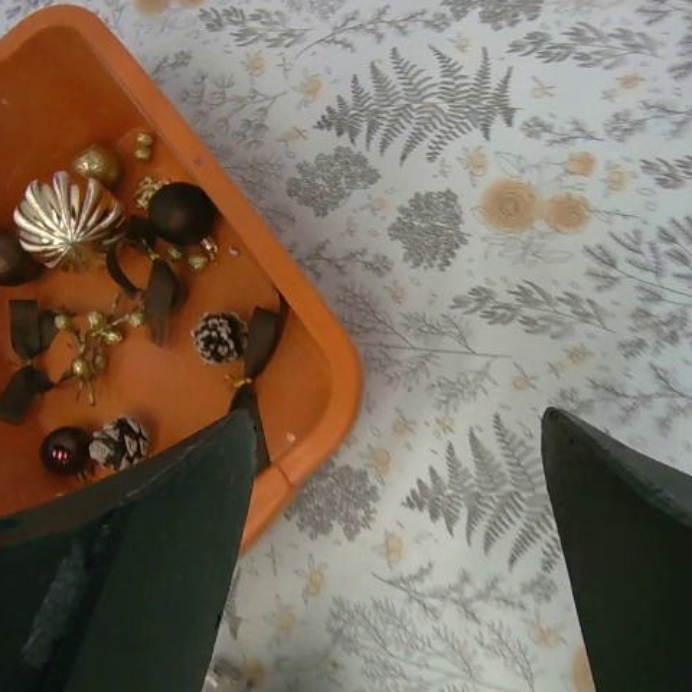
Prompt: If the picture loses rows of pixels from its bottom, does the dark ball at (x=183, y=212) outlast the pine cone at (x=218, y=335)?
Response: yes

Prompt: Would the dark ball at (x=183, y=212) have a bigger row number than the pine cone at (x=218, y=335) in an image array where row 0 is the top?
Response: no

